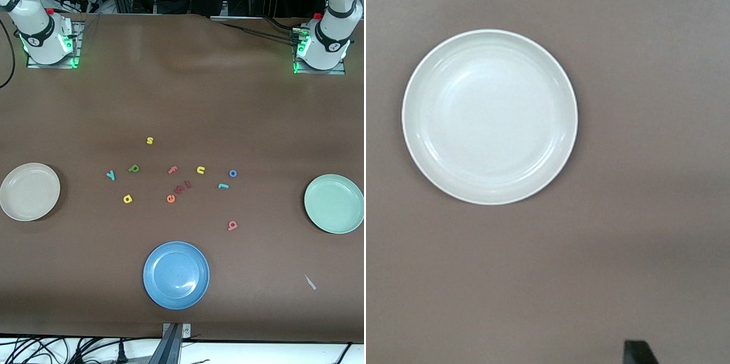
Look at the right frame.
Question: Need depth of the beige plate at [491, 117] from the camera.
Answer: approximately 53.8 centimetres

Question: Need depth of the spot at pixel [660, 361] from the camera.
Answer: approximately 63.4 centimetres

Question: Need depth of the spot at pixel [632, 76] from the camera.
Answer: approximately 54.2 centimetres

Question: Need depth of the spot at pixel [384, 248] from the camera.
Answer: approximately 57.0 centimetres

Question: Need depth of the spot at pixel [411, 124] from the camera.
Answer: approximately 51.8 centimetres

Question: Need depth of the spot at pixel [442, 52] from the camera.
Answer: approximately 50.4 centimetres

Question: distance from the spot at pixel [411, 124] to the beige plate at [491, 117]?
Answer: approximately 9.2 centimetres

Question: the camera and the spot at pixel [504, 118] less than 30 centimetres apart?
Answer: no

